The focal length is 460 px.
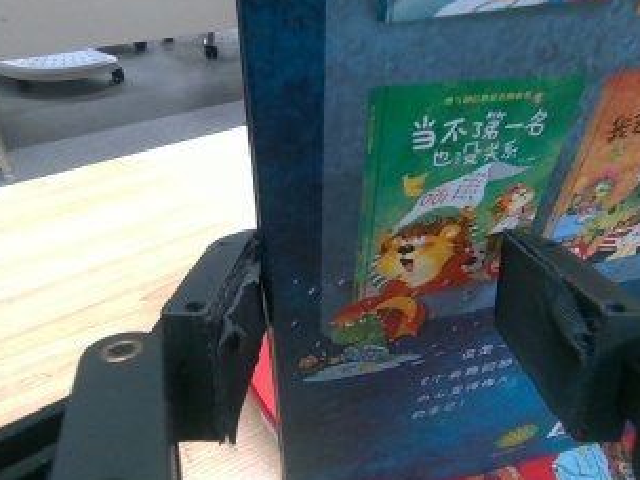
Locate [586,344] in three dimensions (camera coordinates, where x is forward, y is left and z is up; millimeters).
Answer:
(71, -42, -16)

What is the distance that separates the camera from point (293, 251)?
8.5cm

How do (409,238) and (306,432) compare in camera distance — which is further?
(306,432)

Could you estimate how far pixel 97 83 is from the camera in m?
1.829

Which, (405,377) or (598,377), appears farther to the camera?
(405,377)

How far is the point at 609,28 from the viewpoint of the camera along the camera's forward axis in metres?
0.072

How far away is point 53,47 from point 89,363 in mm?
1490

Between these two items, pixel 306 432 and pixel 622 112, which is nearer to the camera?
pixel 622 112

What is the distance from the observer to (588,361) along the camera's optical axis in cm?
7.0

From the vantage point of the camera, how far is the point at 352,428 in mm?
141

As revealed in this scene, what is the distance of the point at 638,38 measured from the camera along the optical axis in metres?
0.075

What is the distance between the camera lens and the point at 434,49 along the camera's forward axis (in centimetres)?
6.8

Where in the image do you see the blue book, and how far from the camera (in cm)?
[518, 144], 8.2 cm

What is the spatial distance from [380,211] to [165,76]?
80.73 inches

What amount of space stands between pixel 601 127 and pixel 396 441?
12.2cm

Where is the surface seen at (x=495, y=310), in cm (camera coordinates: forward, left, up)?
(10.3, -4.0, -1.6)

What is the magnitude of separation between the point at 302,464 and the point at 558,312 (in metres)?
0.105

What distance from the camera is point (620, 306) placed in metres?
0.068
